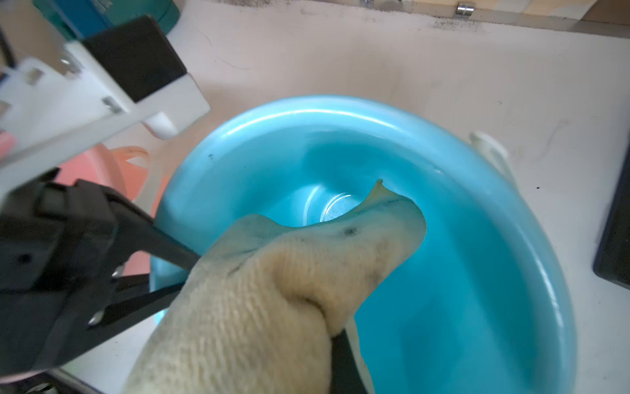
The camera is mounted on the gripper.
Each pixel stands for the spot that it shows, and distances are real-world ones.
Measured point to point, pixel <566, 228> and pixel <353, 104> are 0.386 meters apart.
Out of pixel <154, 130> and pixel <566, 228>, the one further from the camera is pixel <566, 228>.
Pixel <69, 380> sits 0.369 meters from the camera.
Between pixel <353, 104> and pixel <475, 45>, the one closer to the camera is pixel <353, 104>.
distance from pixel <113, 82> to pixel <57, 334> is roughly 0.104 meters
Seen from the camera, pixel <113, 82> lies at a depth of 0.096 meters.
